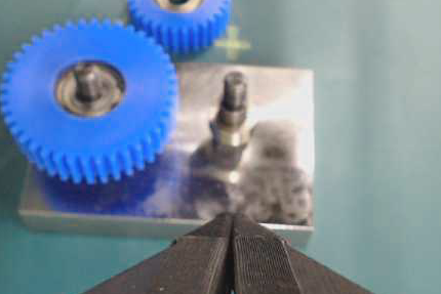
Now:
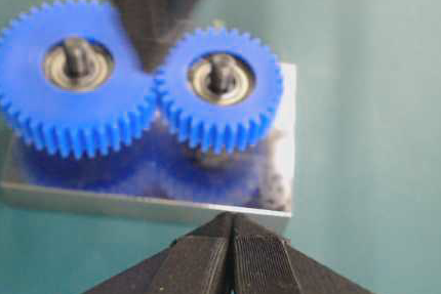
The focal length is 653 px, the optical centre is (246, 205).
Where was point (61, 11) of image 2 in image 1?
[70, 34]
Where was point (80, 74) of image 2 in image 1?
[92, 98]
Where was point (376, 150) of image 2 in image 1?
[399, 154]
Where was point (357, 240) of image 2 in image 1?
[383, 249]
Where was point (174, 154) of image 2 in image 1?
[193, 174]
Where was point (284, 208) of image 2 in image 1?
[306, 222]
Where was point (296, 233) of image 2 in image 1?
[318, 247]
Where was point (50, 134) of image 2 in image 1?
[61, 162]
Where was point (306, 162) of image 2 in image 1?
[327, 171]
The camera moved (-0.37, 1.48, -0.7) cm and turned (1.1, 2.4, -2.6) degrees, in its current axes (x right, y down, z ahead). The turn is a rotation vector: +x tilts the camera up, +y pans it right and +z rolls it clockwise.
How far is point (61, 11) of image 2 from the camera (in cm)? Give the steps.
Same point in image 1: (70, 34)
Lens distortion: small
Without the rotation = (70, 34) rotated by (-1.1, -2.4, 2.6) degrees = (49, 37)
Parallax in y = 37 - 11 = 26 px
Pixels from centre = 37 - 205 = -168 px
Depth = (focal length × move down - pixels from centre × move ahead) / parallax = (653 × 1.48 - (-168) × (-0.7)) / 26 = (966.44 - 117.6) / 26 = 848.84 / 26 = 32.6 cm
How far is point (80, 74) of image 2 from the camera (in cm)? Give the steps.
Same point in image 1: (92, 98)
Lens distortion: small
Without the rotation = (92, 98) rotated by (-1.1, -2.4, 2.6) degrees = (68, 102)
Parallax in y = 102 - 74 = 28 px
Pixels from centre = 102 - 205 = -103 px
Depth = (focal length × move down - pixels from centre × move ahead) / parallax = (653 × 1.48 - (-103) × (-0.7)) / 28 = (966.44 - 72.1) / 28 = 894.34 / 28 = 31.9 cm
